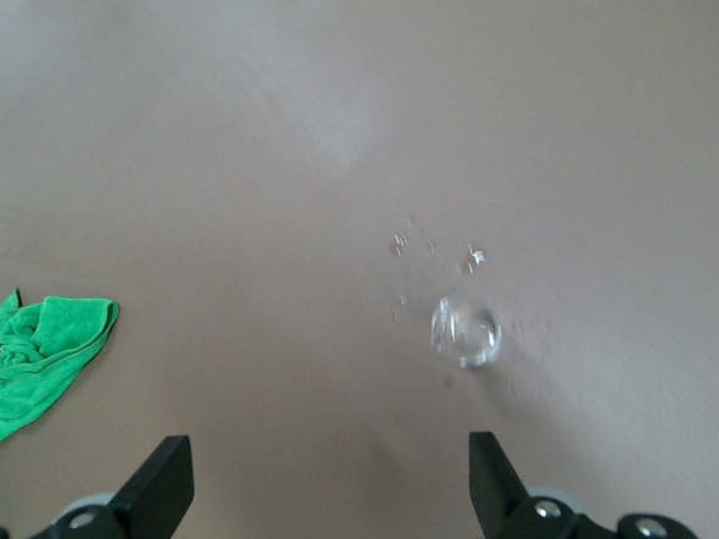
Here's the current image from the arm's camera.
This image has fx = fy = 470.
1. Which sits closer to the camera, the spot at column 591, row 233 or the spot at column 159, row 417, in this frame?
spot at column 591, row 233
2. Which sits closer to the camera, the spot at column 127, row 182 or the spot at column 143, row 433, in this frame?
spot at column 143, row 433
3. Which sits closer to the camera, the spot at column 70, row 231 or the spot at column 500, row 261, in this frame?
spot at column 500, row 261
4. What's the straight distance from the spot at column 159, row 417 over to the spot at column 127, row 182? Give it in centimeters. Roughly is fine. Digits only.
30
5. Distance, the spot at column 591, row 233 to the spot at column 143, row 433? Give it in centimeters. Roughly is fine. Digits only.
48
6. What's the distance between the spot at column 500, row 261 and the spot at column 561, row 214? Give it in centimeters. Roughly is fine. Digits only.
6
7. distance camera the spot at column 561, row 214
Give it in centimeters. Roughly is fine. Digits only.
40
